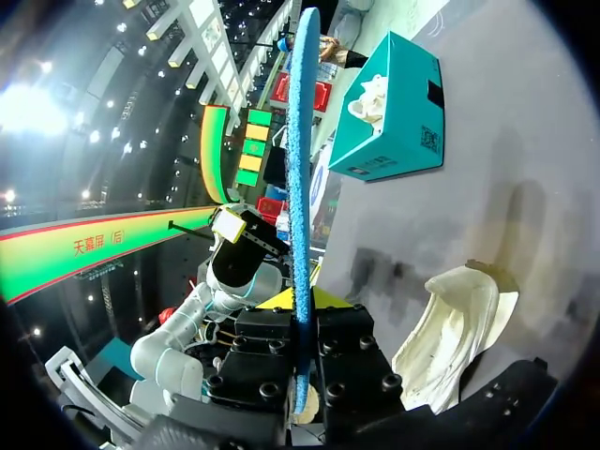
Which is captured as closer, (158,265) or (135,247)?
(135,247)

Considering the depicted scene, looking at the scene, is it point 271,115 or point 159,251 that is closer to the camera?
point 159,251

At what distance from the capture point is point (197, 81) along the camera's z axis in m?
4.725

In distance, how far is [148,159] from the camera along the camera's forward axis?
4.477 meters

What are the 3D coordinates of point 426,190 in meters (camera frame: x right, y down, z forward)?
(0.238, -0.049, 0.335)

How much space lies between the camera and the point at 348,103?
1.991ft

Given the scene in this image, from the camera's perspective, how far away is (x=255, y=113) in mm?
6987

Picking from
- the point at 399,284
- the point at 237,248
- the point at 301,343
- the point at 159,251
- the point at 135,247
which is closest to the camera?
the point at 301,343

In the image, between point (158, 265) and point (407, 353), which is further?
point (158, 265)

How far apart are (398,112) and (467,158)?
13.8 cm

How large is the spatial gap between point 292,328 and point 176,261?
796.1cm

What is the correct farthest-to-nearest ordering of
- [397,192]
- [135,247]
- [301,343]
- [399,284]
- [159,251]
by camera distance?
[159,251]
[135,247]
[397,192]
[399,284]
[301,343]

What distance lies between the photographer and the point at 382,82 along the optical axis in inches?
15.40

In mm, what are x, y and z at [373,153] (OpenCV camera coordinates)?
(135, -122, 359)

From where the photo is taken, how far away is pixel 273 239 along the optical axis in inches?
10.78

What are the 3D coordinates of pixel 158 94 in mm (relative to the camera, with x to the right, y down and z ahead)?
(-4212, -3525, 3773)

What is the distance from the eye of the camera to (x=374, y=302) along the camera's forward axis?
0.415m

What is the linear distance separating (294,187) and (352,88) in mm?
644

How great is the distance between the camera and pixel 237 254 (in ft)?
0.871

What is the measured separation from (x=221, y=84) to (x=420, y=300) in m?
8.037

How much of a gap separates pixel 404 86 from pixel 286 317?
38.5cm

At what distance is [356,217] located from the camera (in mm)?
659

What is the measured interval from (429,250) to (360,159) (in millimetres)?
249
